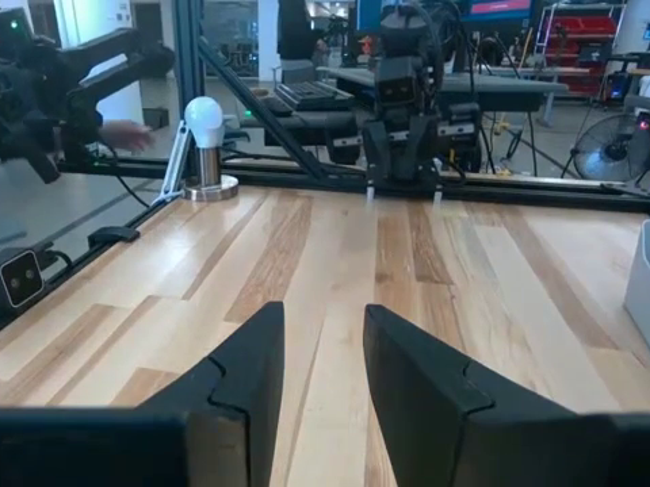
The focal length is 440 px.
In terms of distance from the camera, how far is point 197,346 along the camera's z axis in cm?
36.3

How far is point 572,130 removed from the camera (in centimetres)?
476.0

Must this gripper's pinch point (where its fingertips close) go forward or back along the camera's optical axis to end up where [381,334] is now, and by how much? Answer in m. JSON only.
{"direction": "back", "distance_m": 0.019}

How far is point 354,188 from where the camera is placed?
2.552ft

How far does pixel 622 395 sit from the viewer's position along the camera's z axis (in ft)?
1.143

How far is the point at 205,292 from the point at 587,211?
2.043 ft

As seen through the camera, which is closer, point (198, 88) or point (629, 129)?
point (198, 88)

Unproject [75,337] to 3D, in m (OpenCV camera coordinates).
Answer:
(-0.215, 0.081, 0.360)

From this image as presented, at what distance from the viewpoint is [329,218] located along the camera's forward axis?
664 millimetres

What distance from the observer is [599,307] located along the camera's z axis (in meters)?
0.462

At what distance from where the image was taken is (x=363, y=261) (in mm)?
533

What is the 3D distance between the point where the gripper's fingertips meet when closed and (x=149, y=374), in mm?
269

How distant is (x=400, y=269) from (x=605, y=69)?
5221 millimetres

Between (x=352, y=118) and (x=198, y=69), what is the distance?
1.416 ft

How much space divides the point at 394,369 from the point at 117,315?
375 millimetres

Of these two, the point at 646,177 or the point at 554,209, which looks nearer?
the point at 554,209

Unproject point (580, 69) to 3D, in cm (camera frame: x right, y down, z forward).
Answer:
(257.1, -176.4, 470.3)

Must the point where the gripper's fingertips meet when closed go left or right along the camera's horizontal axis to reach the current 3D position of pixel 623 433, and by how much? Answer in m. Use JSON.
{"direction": "right", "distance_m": 0.024}

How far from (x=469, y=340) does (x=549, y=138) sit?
4952 millimetres

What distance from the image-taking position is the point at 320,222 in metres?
0.645

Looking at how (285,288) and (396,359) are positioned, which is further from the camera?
(285,288)

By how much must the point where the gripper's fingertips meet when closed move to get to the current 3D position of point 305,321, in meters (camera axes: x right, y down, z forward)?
(-0.019, 0.054, 0.300)

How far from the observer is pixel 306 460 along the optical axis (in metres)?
0.270

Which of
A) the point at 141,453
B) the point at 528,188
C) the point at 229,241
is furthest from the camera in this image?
the point at 528,188

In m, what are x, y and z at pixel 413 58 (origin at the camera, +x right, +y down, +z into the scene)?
(0.105, -0.222, 0.542)

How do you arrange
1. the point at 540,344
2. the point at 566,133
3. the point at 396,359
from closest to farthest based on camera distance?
the point at 396,359 → the point at 540,344 → the point at 566,133

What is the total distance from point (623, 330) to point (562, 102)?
5191 millimetres
